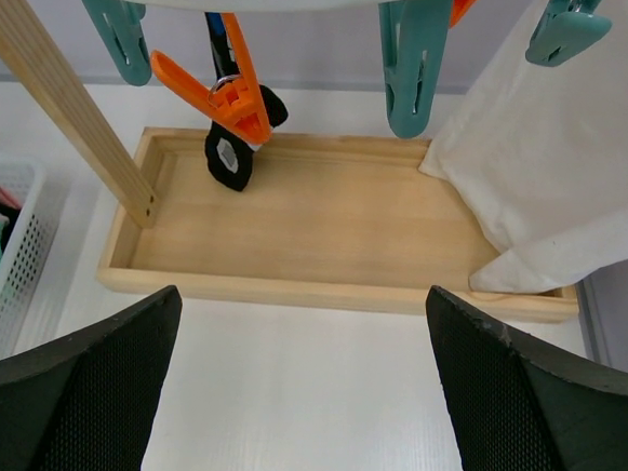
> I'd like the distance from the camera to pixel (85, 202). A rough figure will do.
Approximately 0.62 metres.
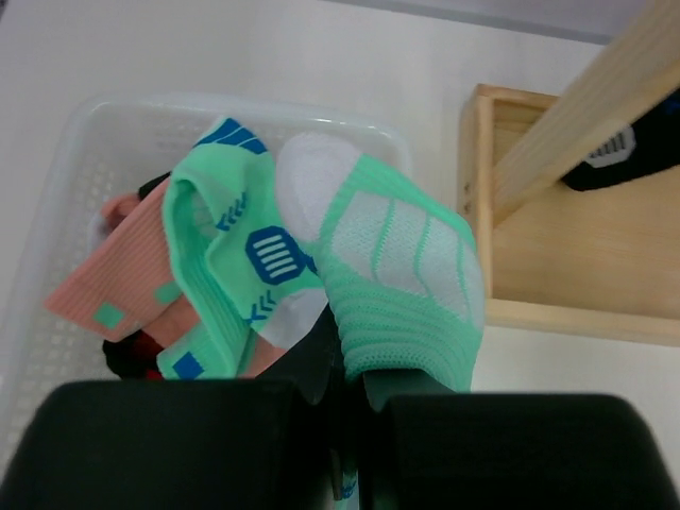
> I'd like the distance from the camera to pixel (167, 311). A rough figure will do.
Approximately 0.34 metres.
